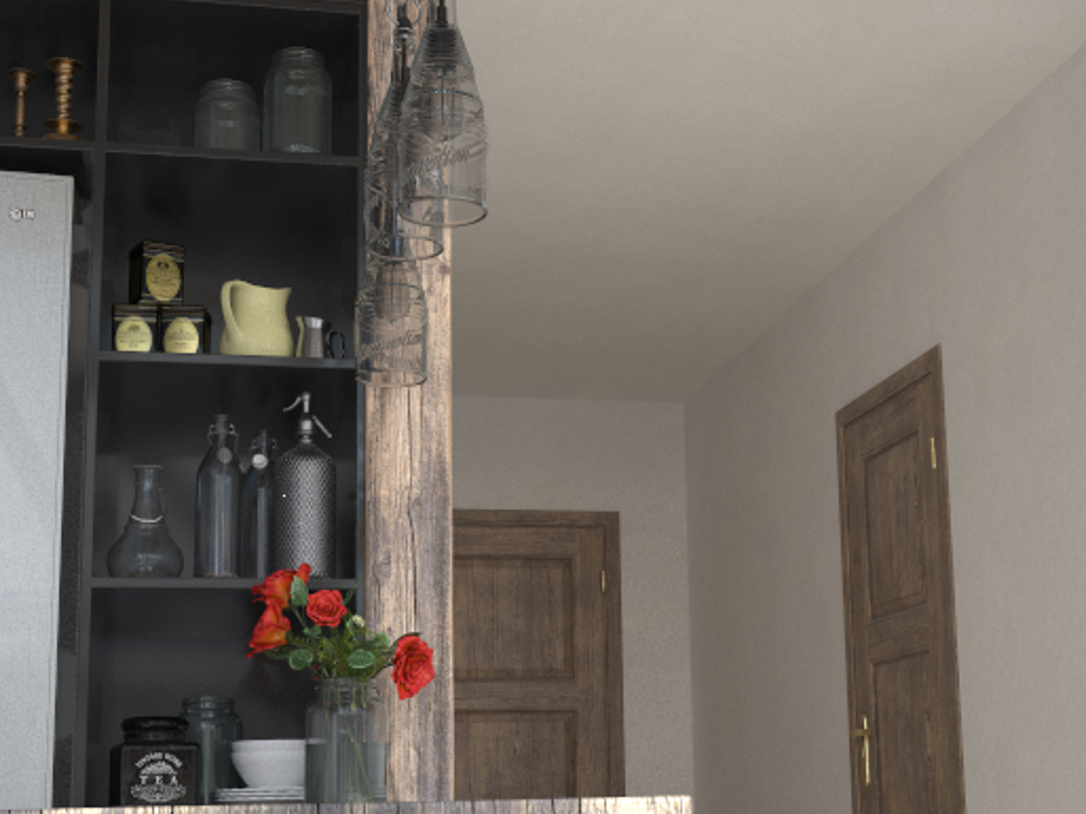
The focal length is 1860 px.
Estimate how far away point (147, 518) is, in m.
3.227
